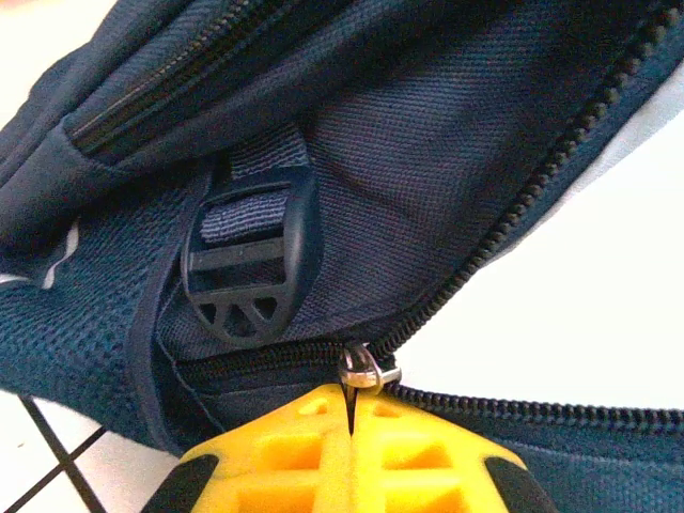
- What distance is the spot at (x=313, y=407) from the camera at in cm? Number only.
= 8.2
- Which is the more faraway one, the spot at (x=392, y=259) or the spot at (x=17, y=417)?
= spot at (x=17, y=417)
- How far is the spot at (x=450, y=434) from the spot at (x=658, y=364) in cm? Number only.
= 12.5
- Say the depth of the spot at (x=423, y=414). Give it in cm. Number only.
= 7.8
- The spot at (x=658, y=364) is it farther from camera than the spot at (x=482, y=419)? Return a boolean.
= true
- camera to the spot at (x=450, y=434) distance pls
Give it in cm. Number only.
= 7.1
